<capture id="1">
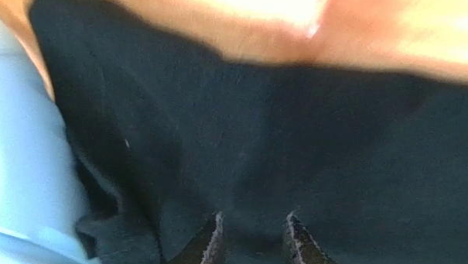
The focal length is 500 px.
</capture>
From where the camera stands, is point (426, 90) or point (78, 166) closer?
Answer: point (426, 90)
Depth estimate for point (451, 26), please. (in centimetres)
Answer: 13.1 cm
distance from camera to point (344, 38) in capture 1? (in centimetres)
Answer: 14.1 cm
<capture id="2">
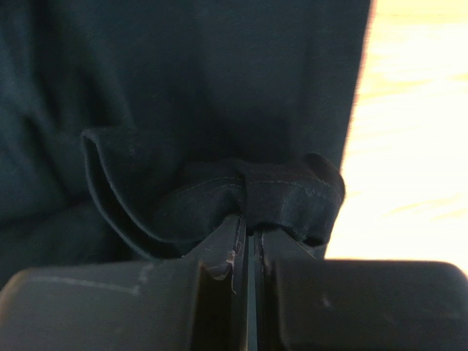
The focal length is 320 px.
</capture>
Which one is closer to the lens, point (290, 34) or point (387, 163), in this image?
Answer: point (290, 34)
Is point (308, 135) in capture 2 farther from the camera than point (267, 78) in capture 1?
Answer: yep
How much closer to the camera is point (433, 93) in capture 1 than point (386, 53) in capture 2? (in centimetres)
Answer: 3.4 cm
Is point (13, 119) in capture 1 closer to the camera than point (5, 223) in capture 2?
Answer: yep
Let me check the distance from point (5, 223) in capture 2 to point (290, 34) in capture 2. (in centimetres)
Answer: 18.1 cm
